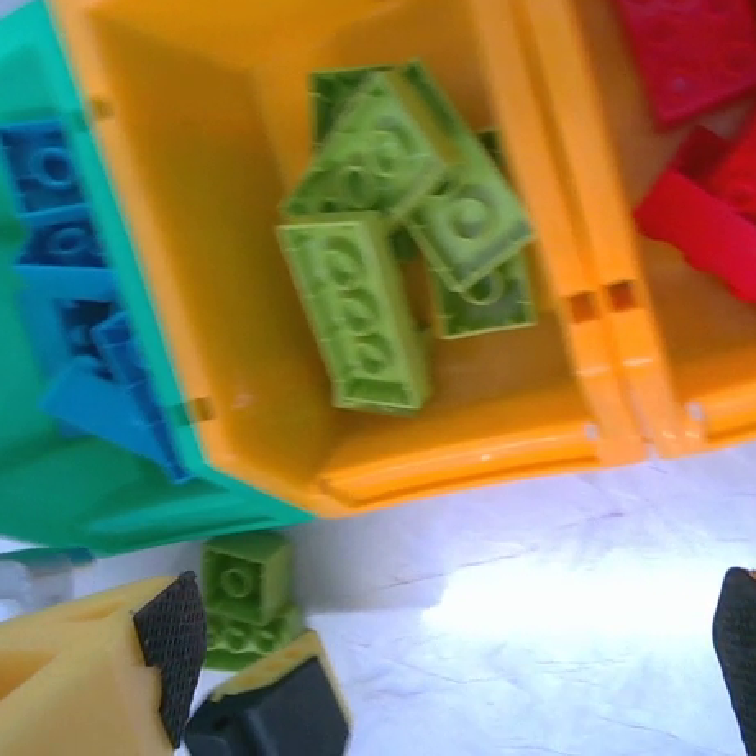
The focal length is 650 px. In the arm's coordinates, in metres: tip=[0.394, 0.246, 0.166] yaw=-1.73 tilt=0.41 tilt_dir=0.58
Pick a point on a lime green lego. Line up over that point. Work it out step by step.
Lime green lego: at (341, 259)
Spot straight below the gripper: (556, 423)
Error right in the image: about -0.062 m
Error up in the image: about 0.050 m
Image right, in the arm's axes = (cos(yaw), sin(yaw)) = (cos(-1.73), sin(-1.73)) = (-0.159, -0.987)
Image up, in the arm's axes = (-sin(yaw), cos(yaw)) = (0.987, -0.159)
Move = error right * image right + error up * image up = -0.062 * (-0.159, -0.987) + 0.050 * (0.987, -0.159) = (0.059, 0.053) m
Goal = tip + move = (0.394, 0.246) + (0.059, 0.053) = (0.453, 0.299) m
Length of the move = sqrt(0.059^2 + 0.053^2) = 0.079 m
Lined up before the move (within 0.02 m)? 0.079 >= 0.02, so no
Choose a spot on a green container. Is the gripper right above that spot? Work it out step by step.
Green container: at (20, 481)
Spot straight below the gripper: (556, 423)
Error right in the image: about -0.212 m
Error up in the image: about -0.035 m
Image right, in the arm's axes = (cos(yaw), sin(yaw)) = (cos(-1.73), sin(-1.73)) = (-0.159, -0.987)
Image up, in the arm's axes = (-sin(yaw), cos(yaw)) = (0.987, -0.159)
Move = error right * image right + error up * image up = -0.212 * (-0.159, -0.987) + (-0.035) * (0.987, -0.159) = (-0.001, 0.215) m
Goal = tip + move = (0.394, 0.246) + (-0.001, 0.215) = (0.393, 0.461) m
Length of the move = sqrt((-0.001)^2 + 0.215^2) = 0.215 m
Lined up (within 0.02 m)? 0.215 >= 0.02, so no
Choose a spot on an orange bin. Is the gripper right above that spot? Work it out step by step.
Orange bin: at (195, 59)
Spot straight below the gripper: (556, 423)
Error right in the image: about -0.119 m
Error up in the image: about 0.116 m
Image right, in the arm's axes = (cos(yaw), sin(yaw)) = (cos(-1.73), sin(-1.73)) = (-0.159, -0.987)
Image up, in the arm's axes = (-sin(yaw), cos(yaw)) = (0.987, -0.159)
Move = error right * image right + error up * image up = -0.119 * (-0.159, -0.987) + 0.116 * (0.987, -0.159) = (0.133, 0.099) m
Goal = tip + move = (0.394, 0.246) + (0.133, 0.099) = (0.527, 0.345) m
Length of the move = sqrt(0.133^2 + 0.099^2) = 0.166 m
Lined up (within 0.02 m)? 0.166 >= 0.02, so no
